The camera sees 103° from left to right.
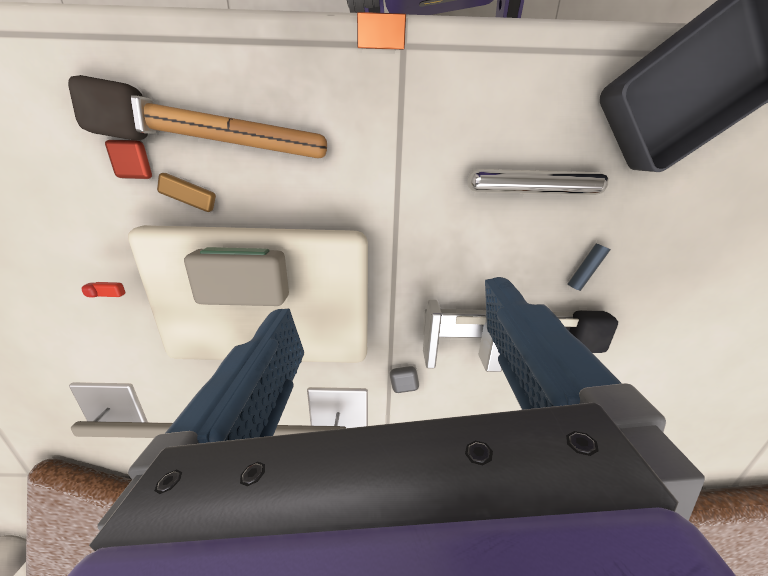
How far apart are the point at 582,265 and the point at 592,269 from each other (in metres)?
0.01

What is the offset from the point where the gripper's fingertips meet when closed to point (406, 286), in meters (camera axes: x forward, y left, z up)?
(0.215, -0.025, 0.017)

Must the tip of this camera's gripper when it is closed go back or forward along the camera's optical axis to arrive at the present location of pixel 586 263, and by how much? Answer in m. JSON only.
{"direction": "forward", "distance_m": 0.192}

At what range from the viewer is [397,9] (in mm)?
574

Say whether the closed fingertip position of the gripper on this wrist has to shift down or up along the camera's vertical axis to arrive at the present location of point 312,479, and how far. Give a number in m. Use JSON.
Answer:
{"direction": "down", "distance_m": 0.020}

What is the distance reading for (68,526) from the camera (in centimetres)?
50.9

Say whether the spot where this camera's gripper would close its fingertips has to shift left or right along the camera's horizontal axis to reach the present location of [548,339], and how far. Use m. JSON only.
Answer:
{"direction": "right", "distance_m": 0.048}

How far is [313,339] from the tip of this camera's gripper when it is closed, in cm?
21.5

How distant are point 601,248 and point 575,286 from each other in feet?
0.16

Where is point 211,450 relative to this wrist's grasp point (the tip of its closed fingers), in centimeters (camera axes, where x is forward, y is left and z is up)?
(-8.7, 4.0, -2.0)

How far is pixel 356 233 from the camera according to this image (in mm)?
305

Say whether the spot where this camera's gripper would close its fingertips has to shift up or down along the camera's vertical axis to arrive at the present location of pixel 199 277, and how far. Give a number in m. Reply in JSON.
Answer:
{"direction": "up", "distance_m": 0.025}

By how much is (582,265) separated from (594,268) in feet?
0.04

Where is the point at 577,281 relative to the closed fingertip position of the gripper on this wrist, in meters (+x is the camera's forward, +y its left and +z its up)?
(0.198, -0.220, 0.023)

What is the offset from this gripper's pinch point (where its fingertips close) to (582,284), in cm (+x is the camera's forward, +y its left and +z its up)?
(19.7, -22.5, 1.9)

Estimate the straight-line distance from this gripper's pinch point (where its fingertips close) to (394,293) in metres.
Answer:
0.22

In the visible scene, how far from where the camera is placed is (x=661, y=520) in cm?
4.1

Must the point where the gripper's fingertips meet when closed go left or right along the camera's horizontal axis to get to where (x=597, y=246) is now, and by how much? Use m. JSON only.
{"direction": "right", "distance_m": 0.233}

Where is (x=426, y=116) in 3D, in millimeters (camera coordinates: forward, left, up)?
(293, -41, 165)

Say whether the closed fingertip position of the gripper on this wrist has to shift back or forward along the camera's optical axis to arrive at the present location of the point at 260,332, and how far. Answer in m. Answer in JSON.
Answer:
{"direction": "back", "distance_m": 0.021}
